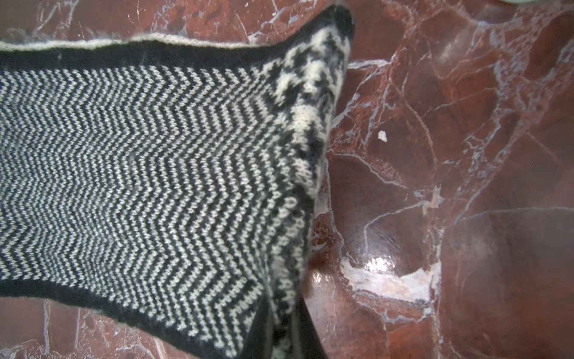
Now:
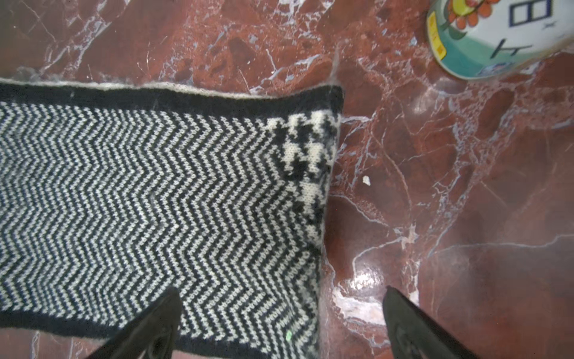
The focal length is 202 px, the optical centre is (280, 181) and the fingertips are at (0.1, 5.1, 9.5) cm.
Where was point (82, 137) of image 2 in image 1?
[73, 102]
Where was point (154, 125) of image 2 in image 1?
[144, 81]
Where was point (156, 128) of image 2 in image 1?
[146, 85]
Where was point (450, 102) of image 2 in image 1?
[492, 34]
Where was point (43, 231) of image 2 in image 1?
[42, 201]
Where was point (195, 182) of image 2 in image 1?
[177, 139]
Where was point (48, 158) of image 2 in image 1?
[43, 127]
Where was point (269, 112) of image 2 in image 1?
[266, 57]
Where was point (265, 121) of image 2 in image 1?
[261, 66]
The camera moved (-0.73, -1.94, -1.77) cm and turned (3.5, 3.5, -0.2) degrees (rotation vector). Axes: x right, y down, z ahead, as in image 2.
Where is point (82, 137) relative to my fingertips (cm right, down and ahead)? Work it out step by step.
In image 1: (73, 102)
Lens distortion: small, but non-square pixels can throw off triangulation
Depth by eye ~ 19.0 cm
Right of the camera ~ -18.8 cm
Down from the camera ~ -3.9 cm
Offset = (right, down, depth) - fingertips = (-18.8, -3.9, 19.0) - (0.1, 5.1, 9.5) = (-18.9, -9.0, 9.5) cm
Between the fingers? no
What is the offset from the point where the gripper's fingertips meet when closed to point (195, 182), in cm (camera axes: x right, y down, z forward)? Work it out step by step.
In image 1: (177, 139)
Lens distortion: small, but non-square pixels can throw off triangulation
Depth by eye ~ 17.7 cm
Right of the camera = (x - centre x) * depth / focal length = (195 - 280) * 17.7 / 202 = -7.4 cm
Down from the camera = (y - centre y) * depth / focal length = (182 - 181) * 17.7 / 202 = 0.1 cm
Offset = (right, down, depth) - fingertips = (-7.4, 0.1, 17.7) - (0.1, 5.1, 9.5) = (-7.5, -5.0, 8.2) cm
Between the fingers? no
